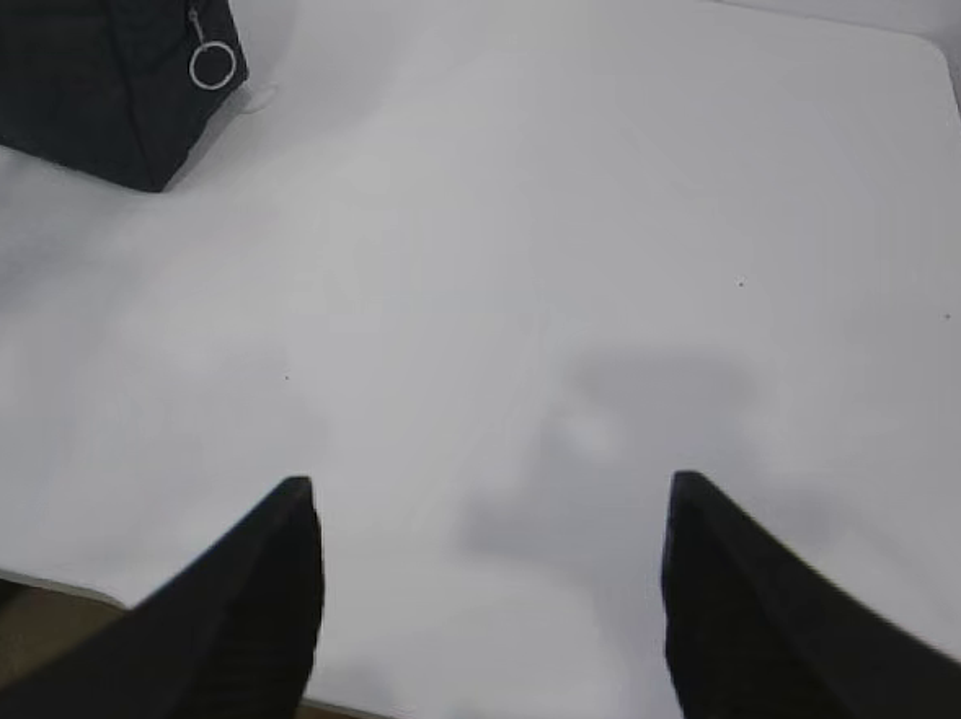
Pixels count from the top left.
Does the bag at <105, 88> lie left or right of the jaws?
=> left
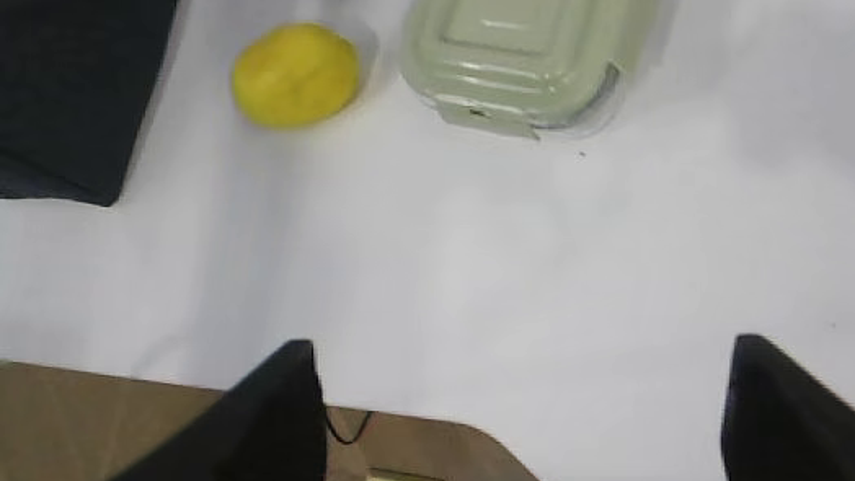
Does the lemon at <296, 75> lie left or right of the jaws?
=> left
